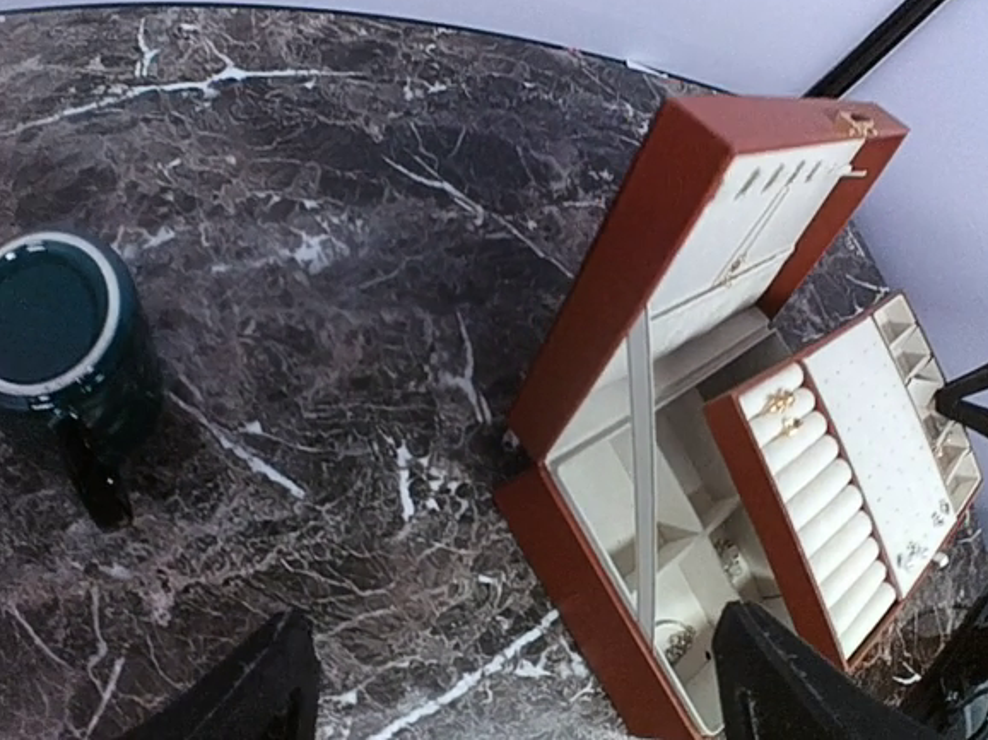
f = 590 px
**Question:** What is the depth gap between the gripper fingertips and the wooden jewelry box near 699,260, along the approach direction only?
**Answer:** 18.4 cm

**Question:** The wooden jewelry box near 699,260 right of the gripper? Write 1 for yes and 0 for no.
**Answer:** 1

